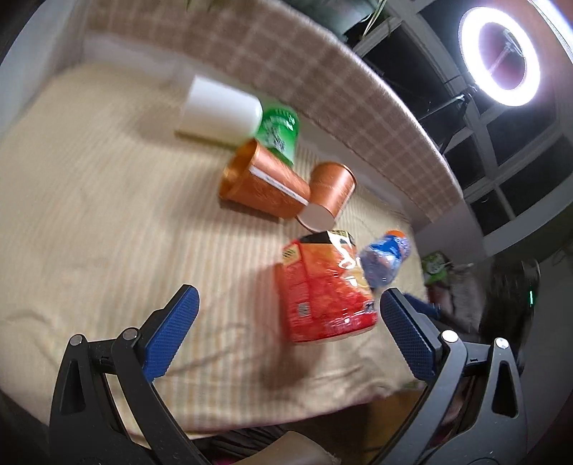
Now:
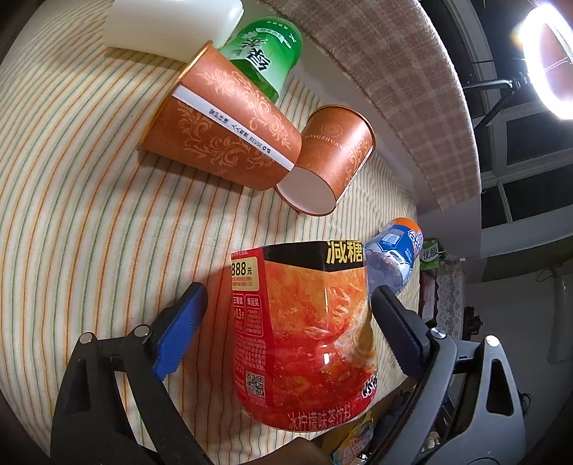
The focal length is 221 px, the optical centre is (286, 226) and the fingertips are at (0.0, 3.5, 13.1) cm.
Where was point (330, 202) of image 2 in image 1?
[331, 221]
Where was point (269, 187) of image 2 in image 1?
[294, 217]
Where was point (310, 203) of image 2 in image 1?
[319, 224]
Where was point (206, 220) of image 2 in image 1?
[263, 237]
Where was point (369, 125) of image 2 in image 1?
[349, 171]
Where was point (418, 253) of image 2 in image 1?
[408, 254]
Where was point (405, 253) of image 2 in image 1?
[390, 249]
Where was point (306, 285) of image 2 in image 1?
[322, 250]
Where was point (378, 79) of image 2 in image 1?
[354, 133]
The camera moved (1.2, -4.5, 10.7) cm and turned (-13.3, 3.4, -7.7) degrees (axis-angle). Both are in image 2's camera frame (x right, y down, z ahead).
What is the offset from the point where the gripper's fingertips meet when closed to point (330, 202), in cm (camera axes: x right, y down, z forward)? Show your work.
Same point in image 1: (331, 221)
Lens distortion: small
With the camera's turn undone = (331, 221) rotated by (13.3, -3.4, 7.7) degrees = (322, 174)
Shift in y = 174 − 202 = -28 px
Pixels from centre = 174 − 226 = -52 px
Depth = (focal length × move down − pixels from centre × move ahead) / shift = (221 × (-4.5) − (-52) × 10.7) / (-28) = (-994.5 − (-556.4)) / (-28) = -438.1 / (-28) = 15.6 cm
Right of the camera = (x − centre x) × depth / focal length = (330 − 286) × 15.6 / 221 = 3.1 cm
Down from the camera = (y − centre y) × depth / focal length = (202 − 226) × 15.6 / 221 = -1.7 cm
From the fingertips = (right, down, depth) − fingertips = (3.1, -1.7, 15.6) − (0.0, 3.5, 13.1) = (3.1, -5.2, 2.5) cm
Would closing now pinch that exact spot? no
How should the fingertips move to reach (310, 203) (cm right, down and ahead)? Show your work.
Same point in image 1: (319, 224)
Lens distortion: small
With the camera's turn undone = (319, 224) rotated by (13.3, -3.4, 7.7) degrees = (310, 176)
Shift in y = 176 − 203 = -27 px
Pixels from centre = 176 − 226 = -50 px
Depth = (focal length × move down − pixels from centre × move ahead) / shift = (221 × (-4.5) − (-50) × 10.7) / (-27) = (-994.5 − (-535)) / (-27) = -459.5 / (-27) = 17.0 cm
Right of the camera = (x − centre x) × depth / focal length = (310 − 286) × 17.0 / 221 = 1.8 cm
Down from the camera = (y − centre y) × depth / focal length = (203 − 226) × 17.0 / 221 = -1.8 cm
From the fingertips = (right, down, depth) − fingertips = (1.8, -1.8, 17.0) − (0.0, 3.5, 13.1) = (1.8, -5.3, 3.9) cm
Would closing now pinch that exact spot? no
